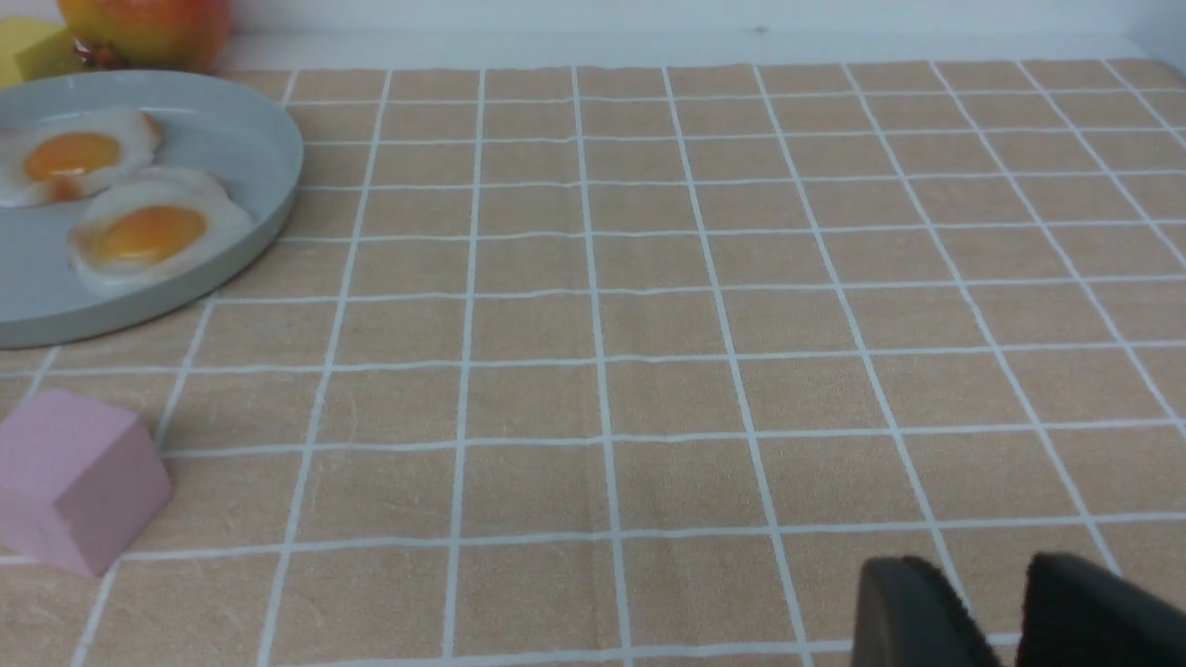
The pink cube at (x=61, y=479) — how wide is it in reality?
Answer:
About 5.2 centimeters
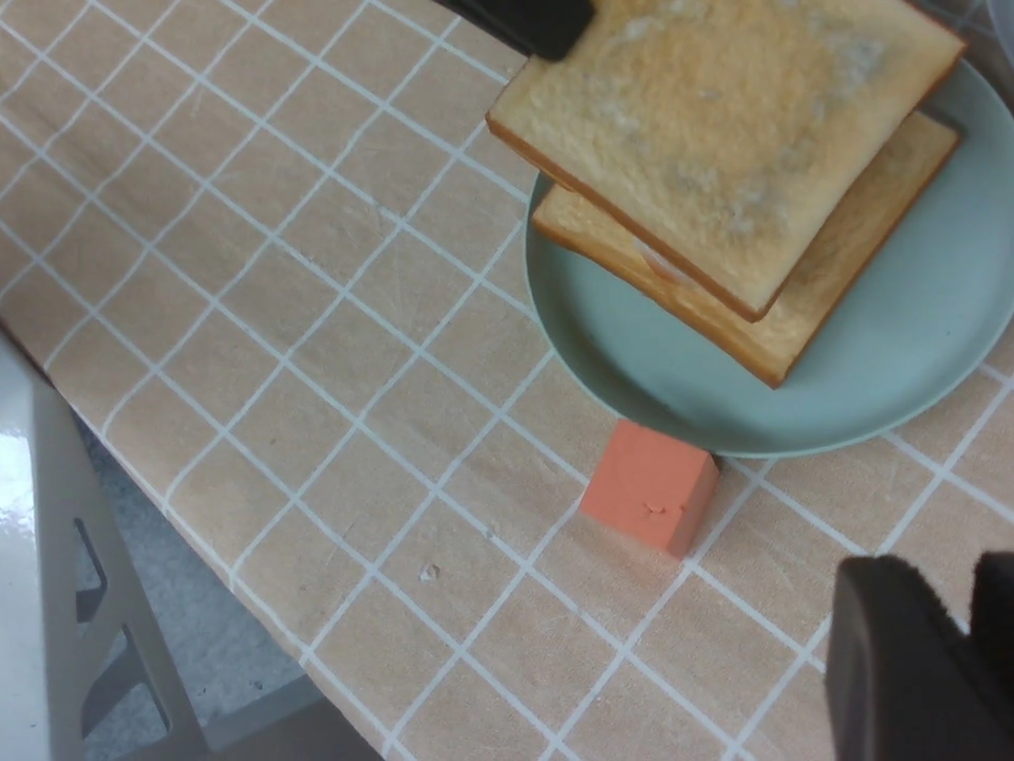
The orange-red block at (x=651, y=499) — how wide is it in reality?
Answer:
About 4.3 centimeters
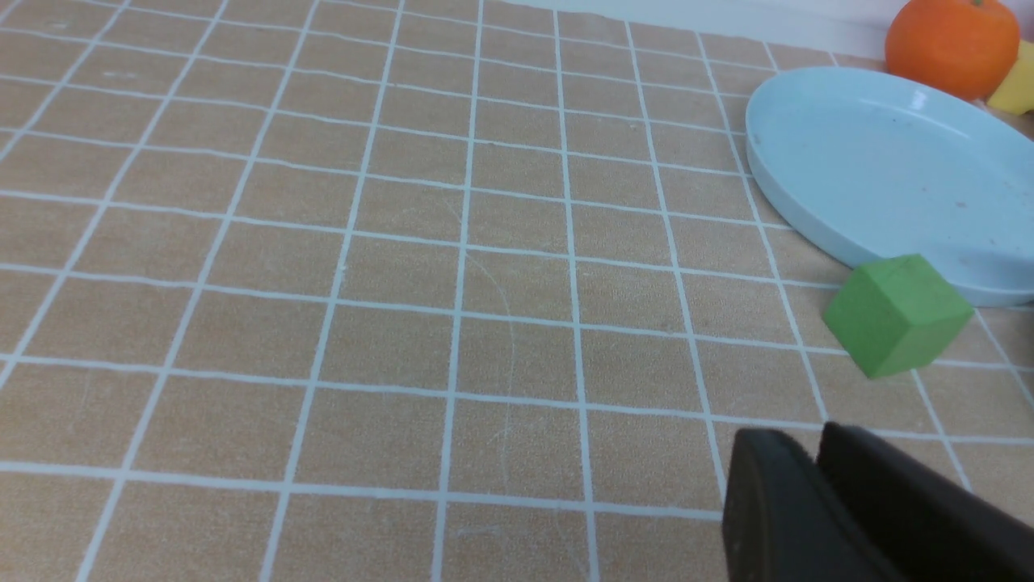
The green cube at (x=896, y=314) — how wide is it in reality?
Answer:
About 4.7 centimeters
